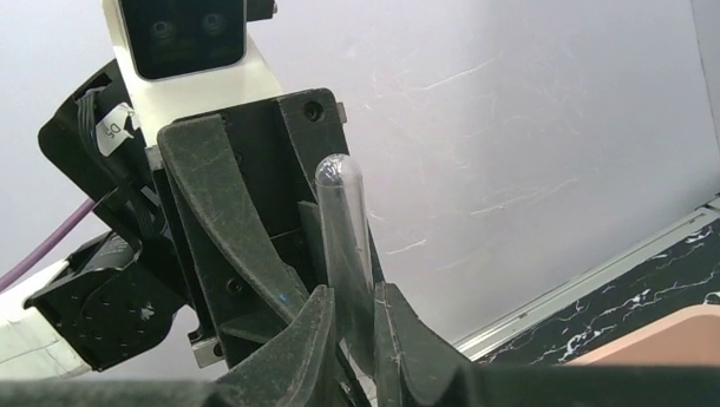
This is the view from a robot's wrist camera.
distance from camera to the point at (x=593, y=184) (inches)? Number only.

28.8

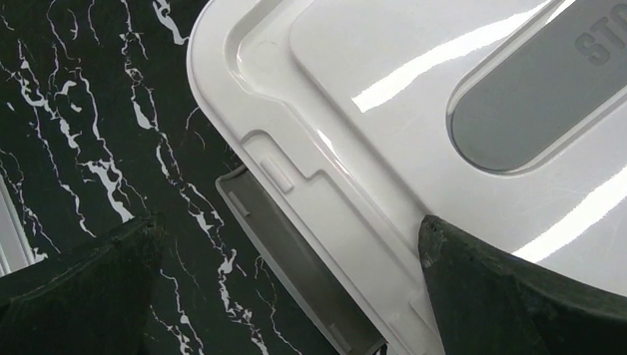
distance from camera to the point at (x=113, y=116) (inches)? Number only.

13.8

